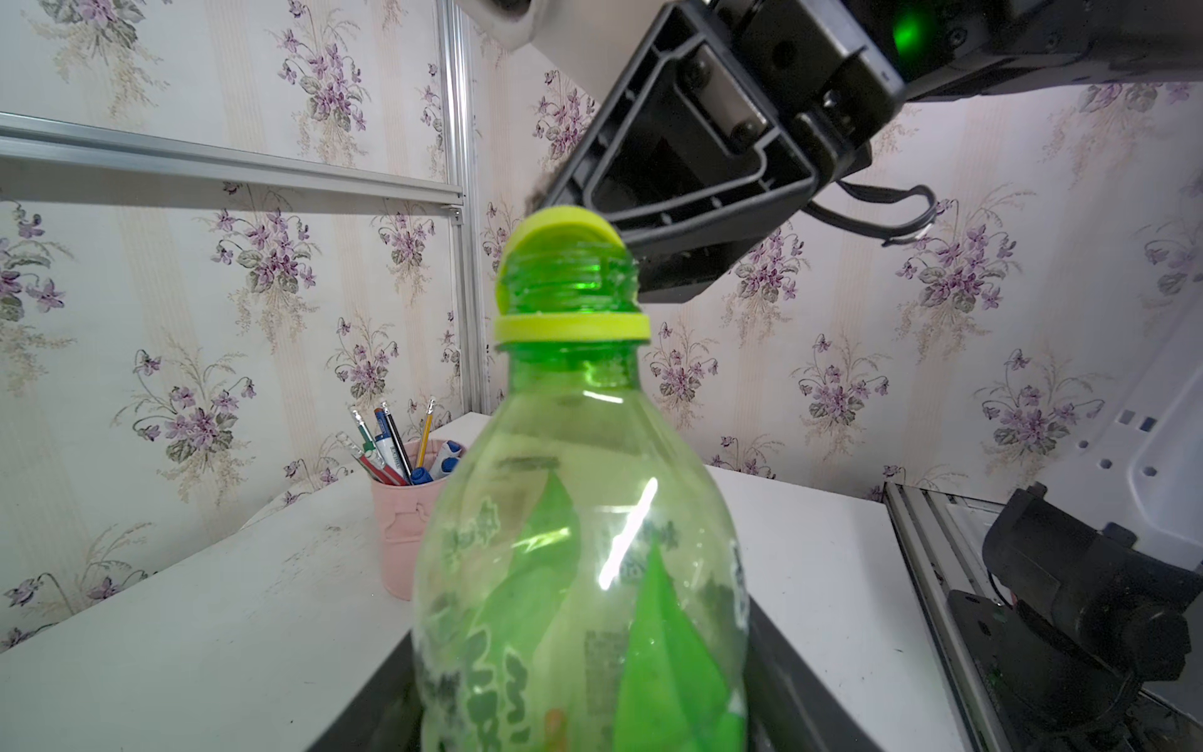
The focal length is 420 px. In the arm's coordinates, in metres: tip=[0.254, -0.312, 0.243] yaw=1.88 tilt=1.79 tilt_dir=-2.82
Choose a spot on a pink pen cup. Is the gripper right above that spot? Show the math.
Pink pen cup: at (403, 521)
Where the gripper would land: (594, 609)
Offset right in the picture ≈ -0.170 m
Offset up in the picture ≈ 0.252 m
Picture right, in the arm's axes = (cos(yaw), sin(yaw)) = (cos(1.88), sin(1.88)) = (-0.304, 0.953)
Picture up, in the arm's axes = (-sin(yaw), cos(yaw)) = (-0.953, -0.304)
Move = offset right · picture right + offset up · picture up = -0.170 · (-0.304, 0.953) + 0.252 · (-0.953, -0.304) = (-0.188, -0.239) m
Goal = tip + move = (0.254, -0.312) + (-0.188, -0.239) = (0.066, -0.551) m
Distance to move = √((-0.188)² + (-0.239)²) = 0.304 m
Lined up (within 0.02 m)? 0.304 ≥ 0.02, so no
